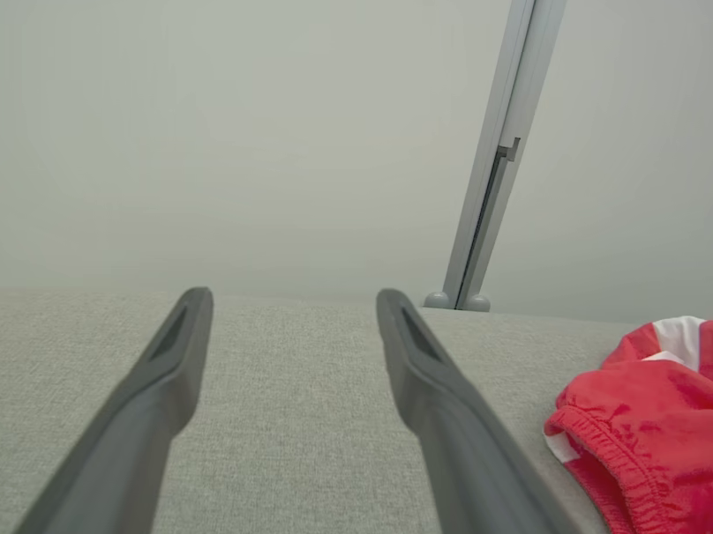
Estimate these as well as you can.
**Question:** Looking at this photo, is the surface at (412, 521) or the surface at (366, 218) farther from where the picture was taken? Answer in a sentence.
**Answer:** The surface at (366, 218) is more distant.

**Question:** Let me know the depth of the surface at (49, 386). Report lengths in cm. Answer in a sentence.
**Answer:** The surface at (49, 386) sits about 27.4 centimeters away.

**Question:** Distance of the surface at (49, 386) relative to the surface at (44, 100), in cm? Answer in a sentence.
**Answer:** That's roughly 51.6 centimeters.

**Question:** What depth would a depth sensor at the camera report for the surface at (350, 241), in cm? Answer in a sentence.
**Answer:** The surface at (350, 241) sits about 71.7 centimeters away.

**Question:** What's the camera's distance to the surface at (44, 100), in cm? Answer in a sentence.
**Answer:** I'd say 58.6 centimeters.

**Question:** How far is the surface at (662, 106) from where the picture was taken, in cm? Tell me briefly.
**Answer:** Around 66.3 centimeters.

